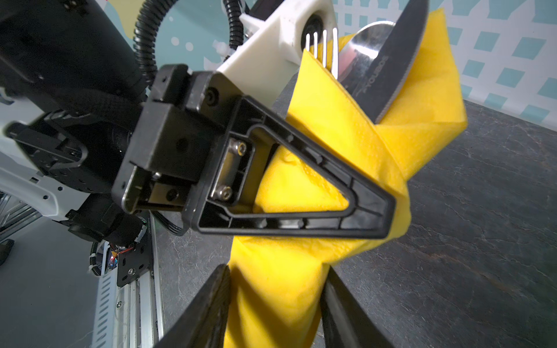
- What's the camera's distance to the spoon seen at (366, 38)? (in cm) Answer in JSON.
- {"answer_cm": 9.3}
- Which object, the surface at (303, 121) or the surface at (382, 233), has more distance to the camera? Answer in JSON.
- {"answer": "surface at (303, 121)"}
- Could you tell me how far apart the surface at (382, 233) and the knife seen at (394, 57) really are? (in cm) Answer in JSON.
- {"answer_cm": 7.0}
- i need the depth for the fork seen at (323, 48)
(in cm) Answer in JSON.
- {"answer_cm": 10.3}
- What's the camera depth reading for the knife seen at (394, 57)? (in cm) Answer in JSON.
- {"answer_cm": 8.5}
